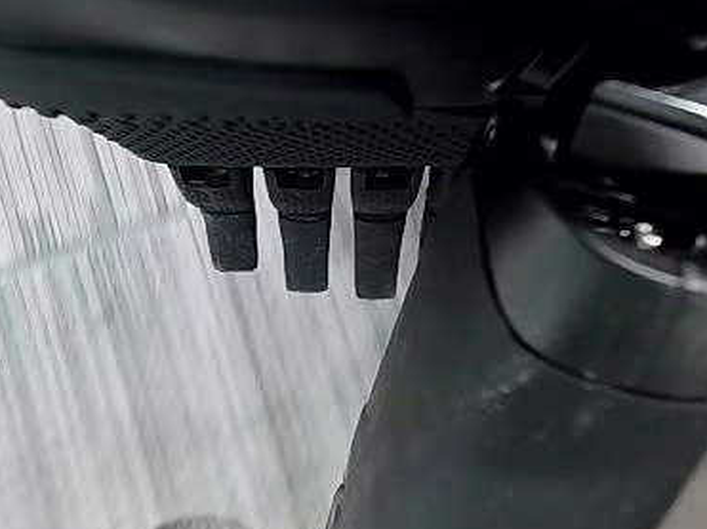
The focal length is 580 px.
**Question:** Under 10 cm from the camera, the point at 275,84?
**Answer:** Yes

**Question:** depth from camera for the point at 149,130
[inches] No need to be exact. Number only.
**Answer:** 3

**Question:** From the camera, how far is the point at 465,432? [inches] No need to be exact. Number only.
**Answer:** 3

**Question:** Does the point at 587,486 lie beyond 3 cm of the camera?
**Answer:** Yes

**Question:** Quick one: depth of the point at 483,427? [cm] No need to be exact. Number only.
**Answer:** 7

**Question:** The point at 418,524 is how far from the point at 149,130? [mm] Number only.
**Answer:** 67

